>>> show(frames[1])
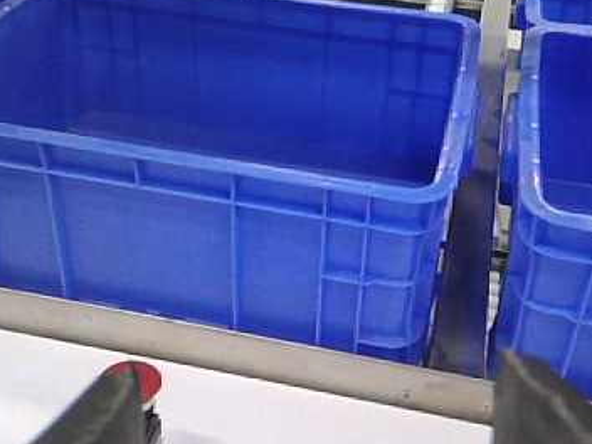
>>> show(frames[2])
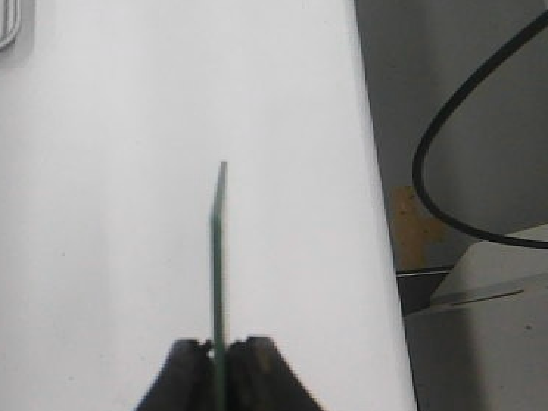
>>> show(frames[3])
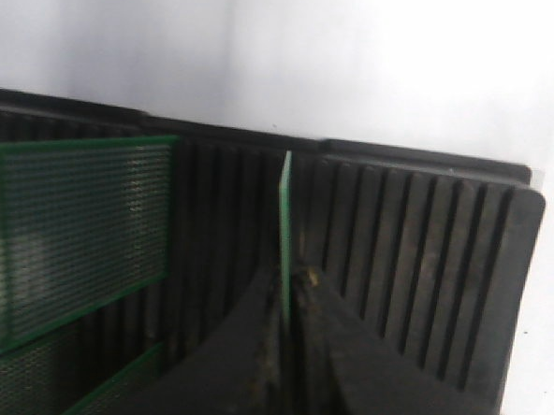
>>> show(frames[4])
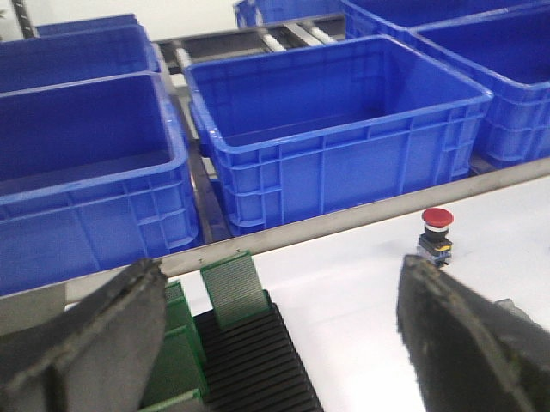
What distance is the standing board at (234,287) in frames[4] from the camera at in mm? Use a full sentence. The standing board at (234,287) in frames[4] sits 473 mm from the camera.
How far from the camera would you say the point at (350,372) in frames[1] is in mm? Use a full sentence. The distance from the camera to the point at (350,372) in frames[1] is 608 mm.
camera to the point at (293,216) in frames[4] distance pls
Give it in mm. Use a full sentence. Along the camera's viewing axis, the point at (293,216) in frames[4] is 641 mm out.
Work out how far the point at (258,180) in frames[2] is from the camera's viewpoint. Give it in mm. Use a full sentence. Relative to the camera, the point at (258,180) in frames[2] sits at a depth of 363 mm.
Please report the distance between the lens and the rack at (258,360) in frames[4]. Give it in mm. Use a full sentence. The rack at (258,360) in frames[4] lies at roughly 431 mm from the camera.
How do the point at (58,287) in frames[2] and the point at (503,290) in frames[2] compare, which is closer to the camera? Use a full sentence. Looking at the point at (58,287) in frames[2] and the point at (503,290) in frames[2], what sits nearer the lens is the point at (58,287) in frames[2].
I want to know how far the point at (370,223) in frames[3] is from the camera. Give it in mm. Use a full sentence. The range from the camera to the point at (370,223) in frames[3] is 184 mm.
